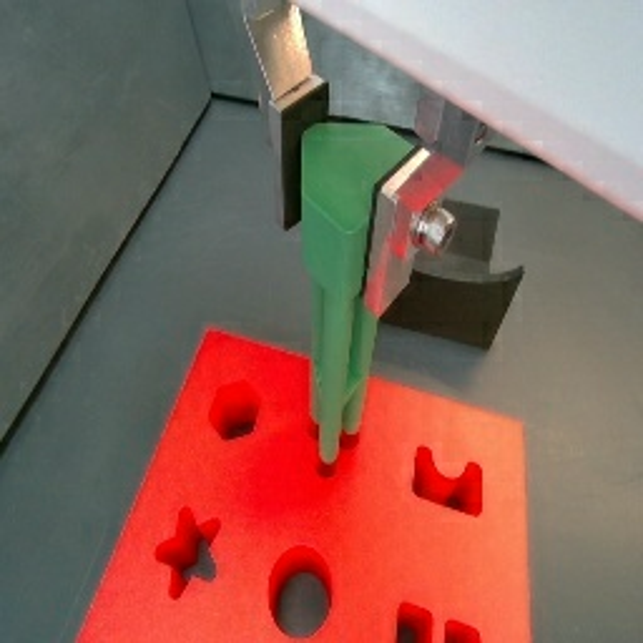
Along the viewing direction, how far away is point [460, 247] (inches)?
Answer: about 15.4 in
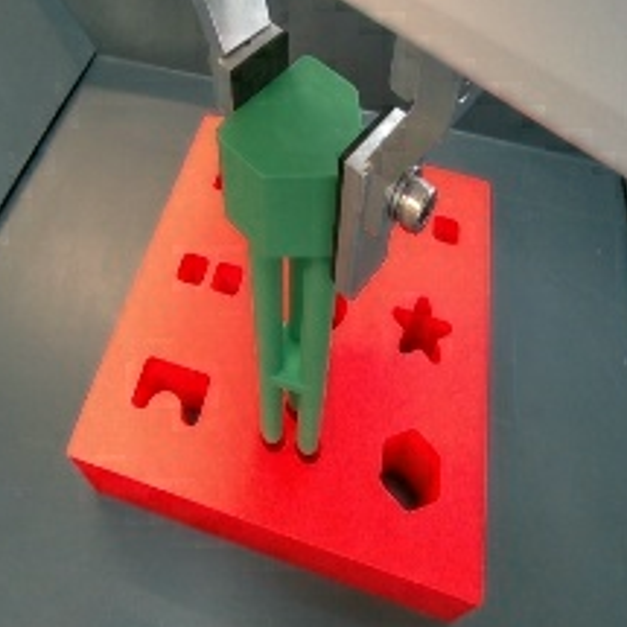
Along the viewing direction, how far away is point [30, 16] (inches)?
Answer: about 16.6 in
